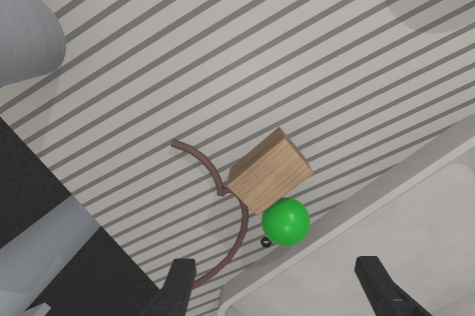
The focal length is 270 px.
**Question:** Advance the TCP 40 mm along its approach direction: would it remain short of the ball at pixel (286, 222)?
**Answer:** yes

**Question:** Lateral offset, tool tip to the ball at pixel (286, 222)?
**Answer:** 16 mm right

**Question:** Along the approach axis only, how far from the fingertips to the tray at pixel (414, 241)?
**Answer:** about 120 mm

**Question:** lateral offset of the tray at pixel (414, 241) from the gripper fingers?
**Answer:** 152 mm right

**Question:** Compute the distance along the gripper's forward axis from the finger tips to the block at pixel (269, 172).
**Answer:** about 84 mm

